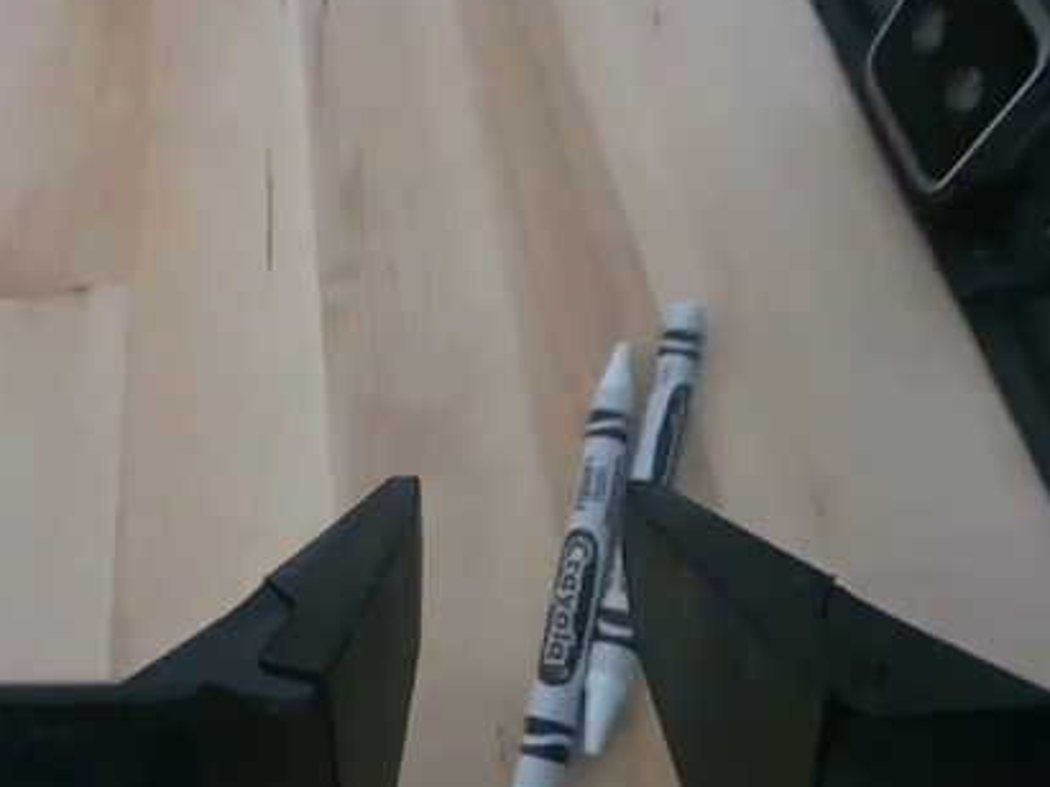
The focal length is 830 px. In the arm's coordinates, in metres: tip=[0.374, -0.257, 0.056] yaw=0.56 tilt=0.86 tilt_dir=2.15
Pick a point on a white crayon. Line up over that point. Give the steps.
White crayon: at (576, 596)
Where the gripper would land: (509, 611)
Offset right in the picture ~ 0.011 m
Offset up in the picture ~ 0.001 m
Picture right, in the arm's axes = (cos(yaw), sin(yaw)) = (cos(0.56), sin(0.56)) = (0.847, 0.531)
Picture up, in the arm's axes = (-sin(yaw), cos(yaw)) = (-0.531, 0.847)
Move = offset right * picture right + offset up * picture up = 0.011 * (0.847, 0.531) + 0.001 * (-0.531, 0.847) = (0.009, 0.007) m
Target = tip + move = (0.374, -0.257) + (0.009, 0.007) = (0.383, -0.250) m
Length of the move = sqrt(0.009**2 + 0.007**2) = 0.011 m
Lined up before moving (within 0.02 m)? 0.011 < 0.02, so yes
